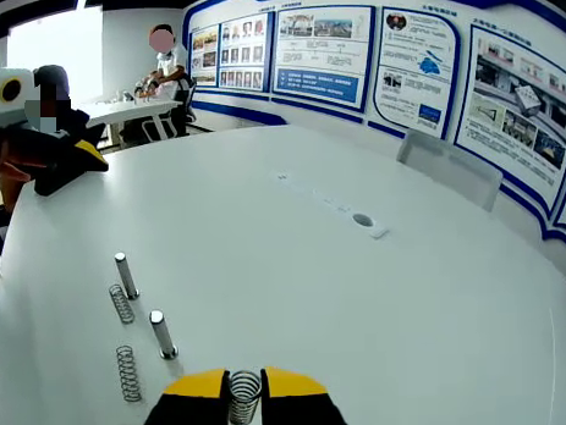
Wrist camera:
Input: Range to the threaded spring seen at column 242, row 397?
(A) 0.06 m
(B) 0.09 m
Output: (B) 0.09 m
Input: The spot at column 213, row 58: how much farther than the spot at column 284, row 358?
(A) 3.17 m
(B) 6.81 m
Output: (A) 3.17 m
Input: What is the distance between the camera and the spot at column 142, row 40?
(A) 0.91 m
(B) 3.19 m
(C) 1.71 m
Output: (B) 3.19 m
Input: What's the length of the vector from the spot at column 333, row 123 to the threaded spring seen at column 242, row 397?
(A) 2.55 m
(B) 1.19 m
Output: (A) 2.55 m
